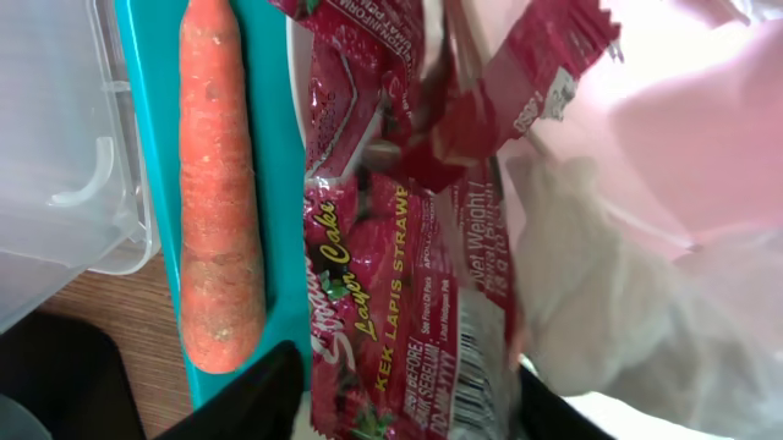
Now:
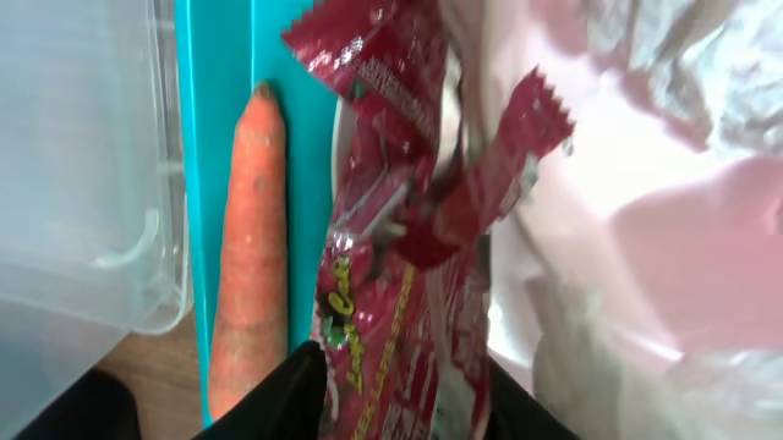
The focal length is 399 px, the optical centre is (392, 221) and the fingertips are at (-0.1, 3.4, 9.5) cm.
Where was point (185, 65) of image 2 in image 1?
out of view
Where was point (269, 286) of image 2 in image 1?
[235, 211]
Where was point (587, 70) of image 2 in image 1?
out of view
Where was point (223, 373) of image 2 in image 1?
[193, 308]
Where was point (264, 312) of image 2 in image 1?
[232, 240]
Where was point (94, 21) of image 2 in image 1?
out of view
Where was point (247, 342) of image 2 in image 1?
[216, 274]
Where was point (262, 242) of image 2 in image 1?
[222, 162]
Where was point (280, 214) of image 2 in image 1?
[241, 131]
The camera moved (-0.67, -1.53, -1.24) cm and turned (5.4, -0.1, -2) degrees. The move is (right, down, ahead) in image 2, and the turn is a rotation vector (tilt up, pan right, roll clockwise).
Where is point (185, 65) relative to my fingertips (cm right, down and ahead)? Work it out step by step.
Match in image 1: out of view, so can't triangulate
Depth by eye ≈ 11.7 cm
Right of the camera = (x − centre x) × depth / focal length = (185 − 392) × 11.7 / 399 = -6.1 cm
Down from the camera = (y − centre y) × depth / focal length = (65 − 221) × 11.7 / 399 = -4.6 cm
Offset = (right, down, depth) − fingertips = (-6.1, -4.6, 11.7) − (-0.1, 3.4, 9.5) = (-6.0, -8.0, 2.2) cm
Would the fingertips close on that exact spot? no
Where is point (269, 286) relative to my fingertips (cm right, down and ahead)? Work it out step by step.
Match in image 1: (235, 211)
Lens distortion: small
Corrected for the turn = (235, 211) rotated by (-5.4, 0.1, 2) degrees = (235, 243)
Parallax in y = 243 − 286 = -43 px
Pixels from centre = 243 − 221 = 22 px
Depth = (focal length × move down − pixels from centre × move ahead) / parallax = (399 × (-1.53) − 22 × (-1.24)) / (-43) = (-610.47 − (-27.28)) / (-43) = -583.19 / (-43) = 13.6 cm
Right of the camera = (x − centre x) × depth / focal length = (269 − 392) × 13.6 / 399 = -4.2 cm
Down from the camera = (y − centre y) × depth / focal length = (286 − 221) × 13.6 / 399 = 2.2 cm
Offset = (right, down, depth) − fingertips = (-4.2, 2.2, 13.6) − (-0.1, 3.4, 9.5) = (-4.1, -1.2, 4.1) cm
Would the fingertips close on that exact spot? no
